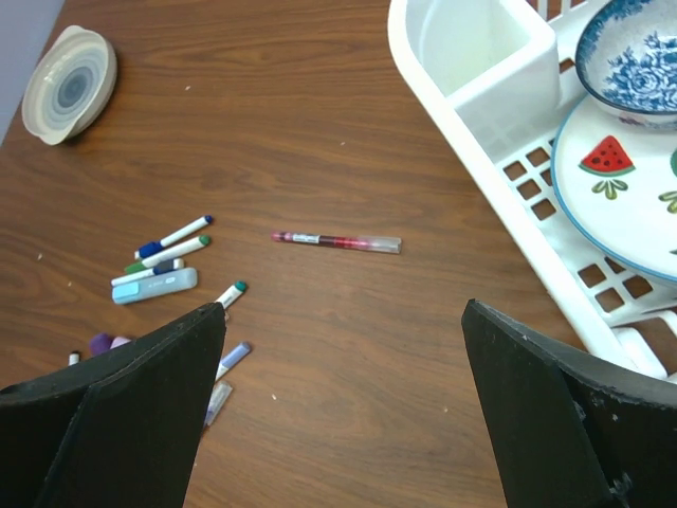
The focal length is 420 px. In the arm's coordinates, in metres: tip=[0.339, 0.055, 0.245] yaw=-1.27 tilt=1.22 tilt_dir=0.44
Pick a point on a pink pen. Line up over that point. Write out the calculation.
Pink pen: pixel (379, 243)
Going straight down, the gripper lands at: (447, 359)
Error right in the picture ≈ -0.055 m
Error up in the picture ≈ 0.109 m
Picture right, in the arm's axes = (cos(yaw), sin(yaw)) = (cos(-1.27), sin(-1.27)) = (0.296, -0.955)
Picture up, in the arm's axes = (-sin(yaw), cos(yaw)) = (0.955, 0.296)
Move = error right × picture right + error up × picture up = -0.055 × (0.296, -0.955) + 0.109 × (0.955, 0.296) = (0.088, 0.085) m
Goal = tip + move = (0.339, 0.055) + (0.088, 0.085) = (0.427, 0.140) m
Length of the move = √(0.088² + 0.085²) = 0.122 m
Lined up before moving (within 0.02 m)? 0.122 ≥ 0.02, so no
